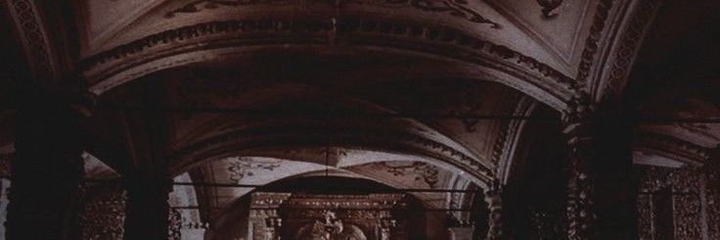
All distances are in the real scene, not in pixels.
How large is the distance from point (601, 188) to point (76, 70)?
15.3ft

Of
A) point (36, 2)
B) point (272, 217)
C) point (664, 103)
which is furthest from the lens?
point (272, 217)

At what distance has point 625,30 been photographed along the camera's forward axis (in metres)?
7.80

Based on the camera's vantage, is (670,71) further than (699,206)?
No

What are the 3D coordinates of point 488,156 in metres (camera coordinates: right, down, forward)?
(1.75, 0.49, 13.05)

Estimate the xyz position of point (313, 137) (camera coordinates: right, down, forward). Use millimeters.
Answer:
(-639, 242, 13188)

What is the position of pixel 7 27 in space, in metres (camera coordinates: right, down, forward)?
(-2.84, -0.74, 7.73)

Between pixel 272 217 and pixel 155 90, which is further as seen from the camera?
pixel 272 217

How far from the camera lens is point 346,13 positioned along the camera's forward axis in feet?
28.8

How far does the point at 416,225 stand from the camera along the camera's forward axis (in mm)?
18375

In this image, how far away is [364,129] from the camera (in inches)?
514

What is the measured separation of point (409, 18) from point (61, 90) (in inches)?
124

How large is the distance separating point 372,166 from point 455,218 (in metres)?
2.09

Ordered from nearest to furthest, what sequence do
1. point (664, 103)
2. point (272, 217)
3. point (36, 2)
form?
point (36, 2) < point (664, 103) < point (272, 217)

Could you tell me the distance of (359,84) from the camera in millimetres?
11328

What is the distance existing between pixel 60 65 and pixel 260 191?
32.4 ft

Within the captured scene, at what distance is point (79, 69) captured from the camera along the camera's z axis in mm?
8352

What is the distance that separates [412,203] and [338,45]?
9.71 metres

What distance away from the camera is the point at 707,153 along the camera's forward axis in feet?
40.9

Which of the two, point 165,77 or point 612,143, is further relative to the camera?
point 165,77

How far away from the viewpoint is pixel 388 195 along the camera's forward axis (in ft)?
58.9

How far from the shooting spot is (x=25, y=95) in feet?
26.6

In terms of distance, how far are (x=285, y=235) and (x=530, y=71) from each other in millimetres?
9964
